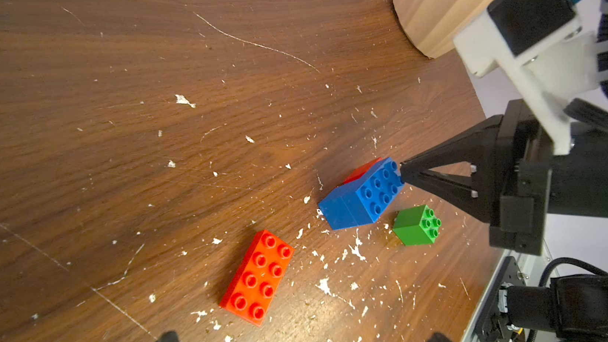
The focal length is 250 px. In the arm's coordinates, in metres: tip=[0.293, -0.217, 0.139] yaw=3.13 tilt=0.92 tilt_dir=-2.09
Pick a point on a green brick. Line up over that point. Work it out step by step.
Green brick: at (417, 224)
Going straight down, the gripper lands at: (218, 304)
Gap right in the picture ≈ 0.208 m
Gap up in the picture ≈ 0.070 m
Picture right, in the arm's axes = (cos(yaw), sin(yaw)) = (cos(3.13), sin(3.13)) = (-1.000, 0.012)
Picture up, in the arm's axes = (-sin(yaw), cos(yaw)) = (-0.012, -1.000)
Move = gap right × picture right + gap up × picture up = 0.208 × (-1.000, 0.012) + 0.070 × (-0.012, -1.000) = (-0.209, -0.068) m
New position = tip + move = (0.293, -0.217) + (-0.209, -0.068) = (0.084, -0.285) m
Distance to move = √((-0.209)² + (-0.068)²) = 0.220 m
Lined up before moving (within 0.02 m)? 0.220 ≥ 0.02, so no
